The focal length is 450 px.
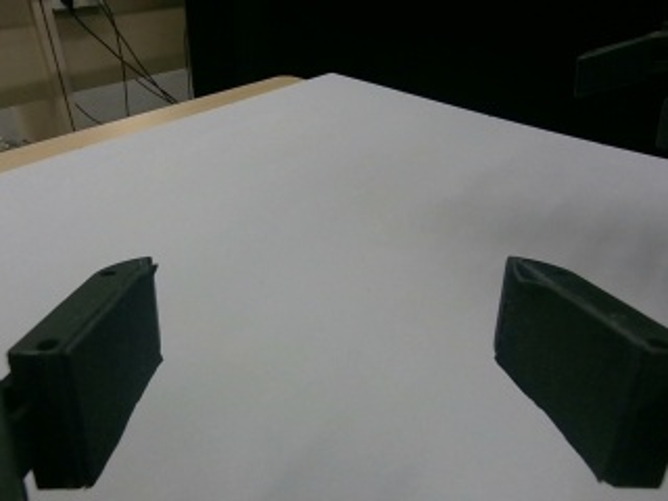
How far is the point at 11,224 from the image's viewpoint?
0.32 metres

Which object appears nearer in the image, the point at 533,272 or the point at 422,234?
the point at 533,272

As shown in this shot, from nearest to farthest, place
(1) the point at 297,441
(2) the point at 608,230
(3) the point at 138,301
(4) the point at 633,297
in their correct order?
(3) the point at 138,301 < (1) the point at 297,441 < (4) the point at 633,297 < (2) the point at 608,230

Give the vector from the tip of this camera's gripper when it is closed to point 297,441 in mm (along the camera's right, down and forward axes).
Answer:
(-16, 80, 93)

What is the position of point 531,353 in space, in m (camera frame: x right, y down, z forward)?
(0.038, 0.020, 0.091)

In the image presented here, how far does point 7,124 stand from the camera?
1.98 meters

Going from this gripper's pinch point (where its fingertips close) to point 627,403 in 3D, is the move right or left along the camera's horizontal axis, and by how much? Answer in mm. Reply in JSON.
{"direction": "right", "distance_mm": 45}

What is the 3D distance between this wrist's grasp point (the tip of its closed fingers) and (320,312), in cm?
16.6

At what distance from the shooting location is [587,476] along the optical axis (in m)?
0.21

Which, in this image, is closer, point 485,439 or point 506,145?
point 485,439

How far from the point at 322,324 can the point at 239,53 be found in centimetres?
138.6

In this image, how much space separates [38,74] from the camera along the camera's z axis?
1461 millimetres

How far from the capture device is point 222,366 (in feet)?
0.78

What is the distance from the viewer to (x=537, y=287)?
0.09 meters

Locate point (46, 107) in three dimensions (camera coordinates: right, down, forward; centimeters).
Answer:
(-107.7, -53.8, 160.1)

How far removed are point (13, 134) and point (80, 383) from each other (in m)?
2.48

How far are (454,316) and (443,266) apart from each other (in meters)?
0.05

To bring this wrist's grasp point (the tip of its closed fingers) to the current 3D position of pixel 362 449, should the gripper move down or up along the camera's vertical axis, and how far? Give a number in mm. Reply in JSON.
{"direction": "down", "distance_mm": 83}

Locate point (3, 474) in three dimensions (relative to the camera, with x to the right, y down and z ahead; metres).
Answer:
(-0.035, 0.024, 0.044)

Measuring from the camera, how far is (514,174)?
456mm

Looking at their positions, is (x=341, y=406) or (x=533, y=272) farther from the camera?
(x=341, y=406)

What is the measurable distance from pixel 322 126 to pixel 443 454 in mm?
395

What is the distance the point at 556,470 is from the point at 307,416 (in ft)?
0.37

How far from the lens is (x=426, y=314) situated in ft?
0.94

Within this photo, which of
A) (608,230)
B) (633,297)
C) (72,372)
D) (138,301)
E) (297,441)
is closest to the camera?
(72,372)

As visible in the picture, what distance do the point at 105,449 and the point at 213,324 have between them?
19.2cm

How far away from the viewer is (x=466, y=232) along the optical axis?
364mm
